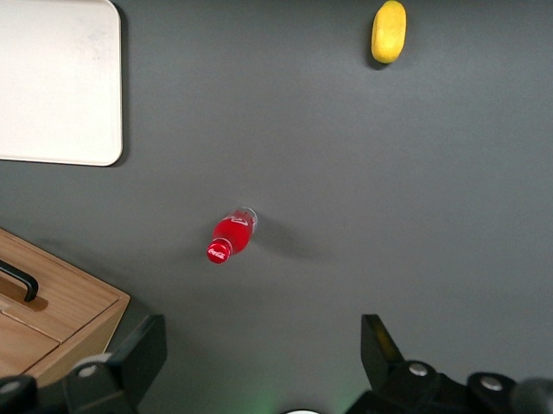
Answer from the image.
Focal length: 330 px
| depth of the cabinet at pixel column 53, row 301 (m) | 0.513 |
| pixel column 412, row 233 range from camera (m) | 0.584 |
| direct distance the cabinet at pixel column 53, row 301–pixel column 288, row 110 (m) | 0.481 |
